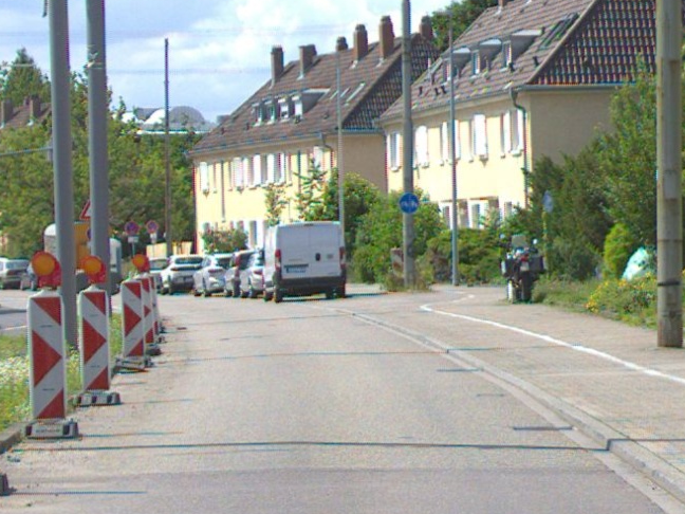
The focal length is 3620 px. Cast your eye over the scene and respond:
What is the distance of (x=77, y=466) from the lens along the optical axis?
82.6 feet

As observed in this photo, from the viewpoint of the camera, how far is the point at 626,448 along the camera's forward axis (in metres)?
26.4

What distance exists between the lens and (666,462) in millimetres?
24222

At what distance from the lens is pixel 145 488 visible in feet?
74.6
